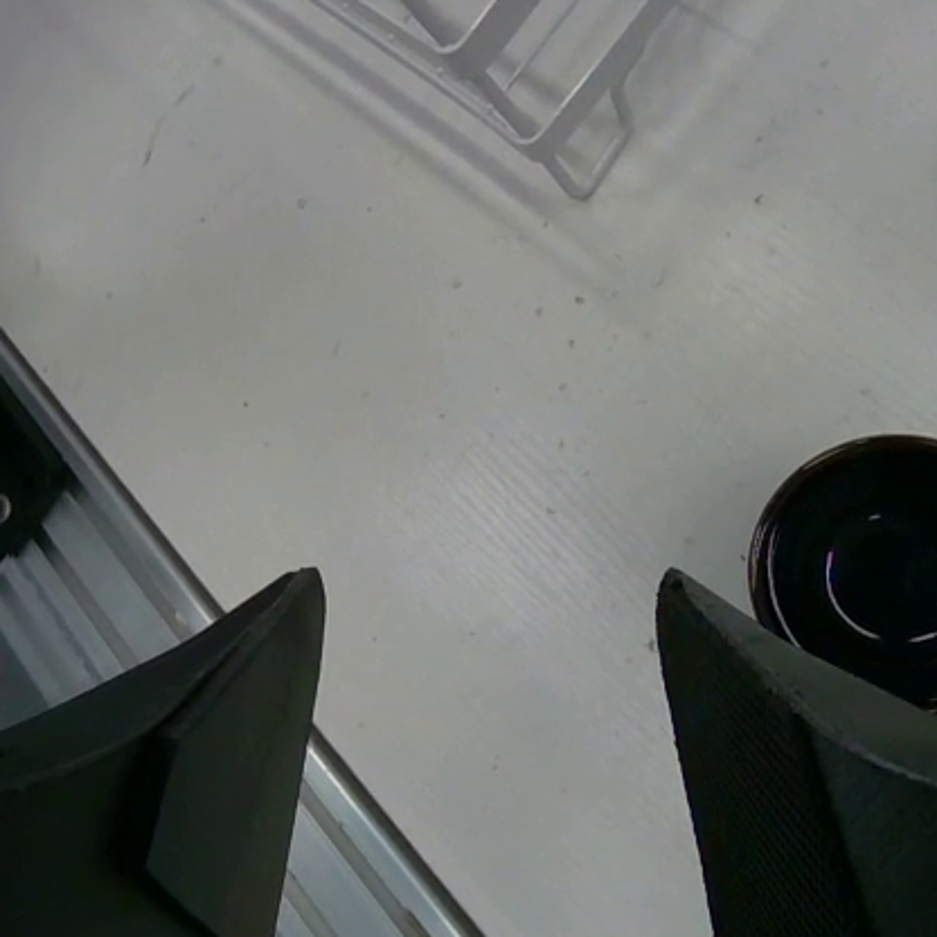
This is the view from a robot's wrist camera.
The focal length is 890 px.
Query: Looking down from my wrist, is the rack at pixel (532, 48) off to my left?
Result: No
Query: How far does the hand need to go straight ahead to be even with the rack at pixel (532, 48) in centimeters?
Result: 25.8
